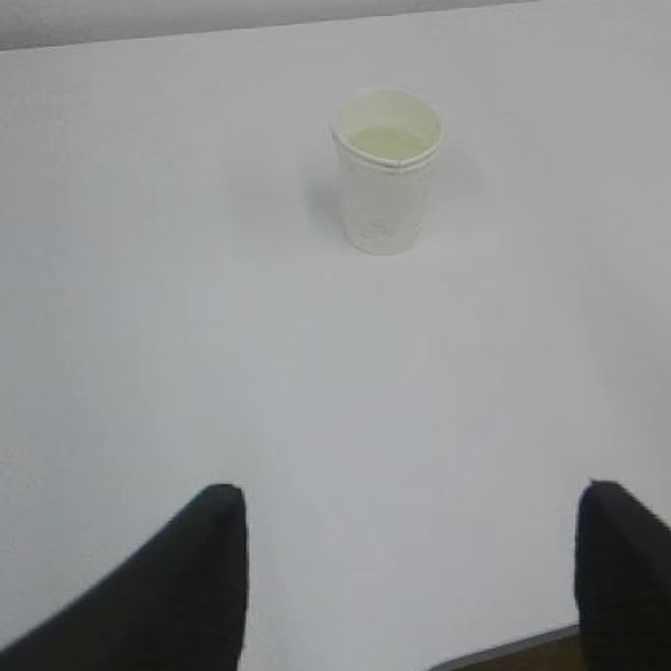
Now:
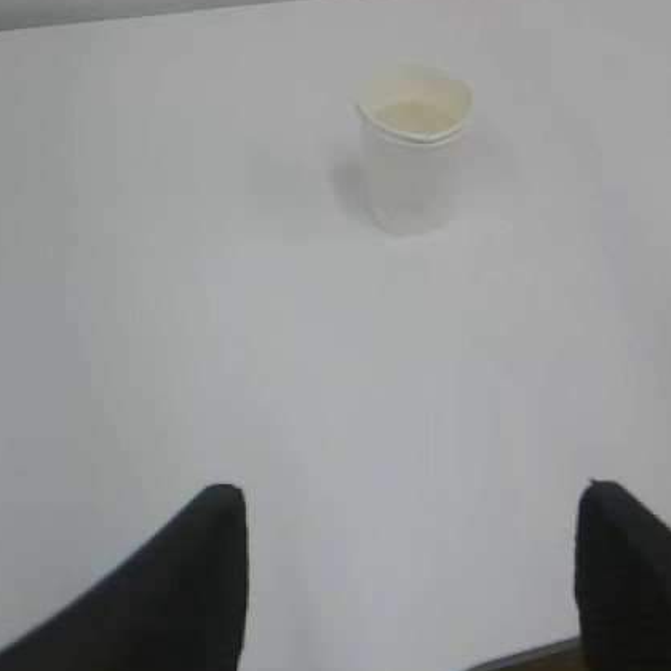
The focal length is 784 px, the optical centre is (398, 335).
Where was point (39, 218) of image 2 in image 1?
[21, 240]
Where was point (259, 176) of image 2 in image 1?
[238, 198]
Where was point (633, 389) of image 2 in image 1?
[598, 399]
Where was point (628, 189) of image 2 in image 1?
[592, 209]
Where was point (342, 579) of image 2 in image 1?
[322, 585]
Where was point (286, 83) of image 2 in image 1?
[263, 108]
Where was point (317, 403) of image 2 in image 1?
[296, 417]
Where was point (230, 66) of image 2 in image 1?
[208, 91]
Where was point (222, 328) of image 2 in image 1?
[203, 345]
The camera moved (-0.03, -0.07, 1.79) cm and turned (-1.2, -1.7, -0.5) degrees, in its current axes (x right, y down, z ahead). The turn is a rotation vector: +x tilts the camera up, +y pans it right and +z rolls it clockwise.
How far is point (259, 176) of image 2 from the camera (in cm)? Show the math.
Same point in image 1: (238, 198)
Lens distortion: small
Corrected for the turn = (238, 198) rotated by (1.2, 1.7, 0.5) degrees = (263, 181)
Shift in y = 181 - 176 = 5 px, too small to triangulate
Estimated depth ≈ 52.7 cm
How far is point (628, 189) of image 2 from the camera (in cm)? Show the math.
Same point in image 1: (592, 209)
Lens distortion: small
Corrected for the turn = (592, 209) rotated by (1.2, 1.7, 0.5) degrees = (619, 193)
Shift in x = 619 - 628 = -9 px, too small to triangulate
Estimated depth ≈ 52.4 cm
